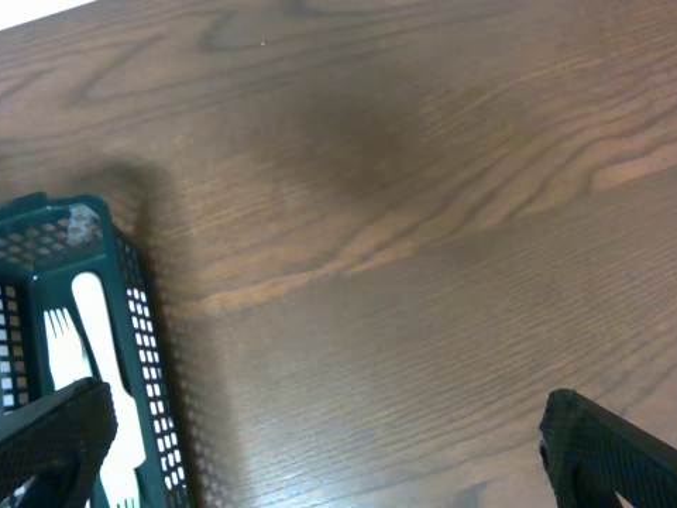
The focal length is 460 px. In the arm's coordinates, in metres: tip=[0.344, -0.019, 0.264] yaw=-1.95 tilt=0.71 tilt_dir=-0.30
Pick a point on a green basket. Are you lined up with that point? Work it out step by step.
Green basket: at (4, 265)
Where the gripper would land if lowered vertically: (347, 391)
Offset right in the picture ≈ -0.267 m
Offset up in the picture ≈ 0.091 m
Picture right, in the arm's axes = (cos(yaw), sin(yaw)) = (cos(-1.95), sin(-1.95)) = (-0.370, -0.929)
Picture up, in the arm's axes = (-sin(yaw), cos(yaw)) = (0.929, -0.370)
Move = offset right * picture right + offset up * picture up = -0.267 * (-0.370, -0.929) + 0.091 * (0.929, -0.370) = (0.183, 0.214) m
New position = tip + move = (0.344, -0.019) + (0.183, 0.214) = (0.527, 0.195) m
Distance to move = sqrt(0.183^2 + 0.214^2) = 0.282 m
Lined up (within 0.02 m)? 0.282 >= 0.02, so no
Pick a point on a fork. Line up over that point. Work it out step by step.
Fork: at (69, 364)
Where the gripper would land if lowered vertically: (347, 391)
Offset right in the picture ≈ -0.221 m
Offset up in the picture ≈ 0.017 m
Picture right, in the arm's axes = (cos(yaw), sin(yaw)) = (cos(-1.95), sin(-1.95)) = (-0.370, -0.929)
Picture up, in the arm's axes = (-sin(yaw), cos(yaw)) = (0.929, -0.370)
Move = offset right * picture right + offset up * picture up = -0.221 * (-0.370, -0.929) + 0.017 * (0.929, -0.370) = (0.098, 0.199) m
New position = tip + move = (0.344, -0.019) + (0.098, 0.199) = (0.442, 0.180) m
Distance to move = sqrt(0.098^2 + 0.199^2) = 0.222 m
Lined up already (within 0.02 m)? 0.222 >= 0.02, so no
